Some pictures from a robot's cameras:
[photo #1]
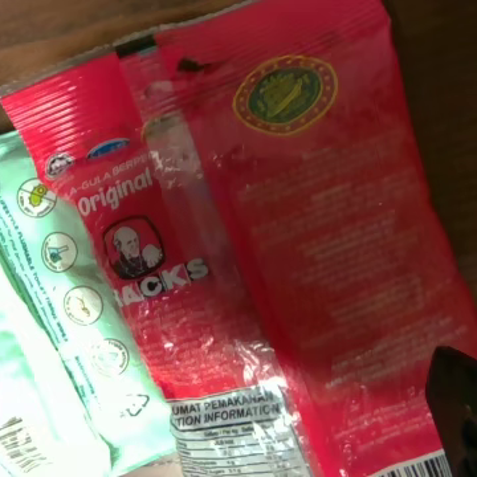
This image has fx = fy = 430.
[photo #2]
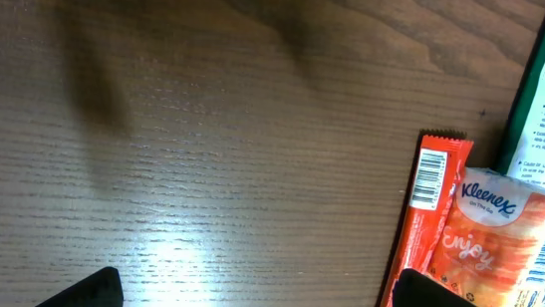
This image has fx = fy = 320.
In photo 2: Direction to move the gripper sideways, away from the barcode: left.
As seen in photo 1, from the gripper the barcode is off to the left.
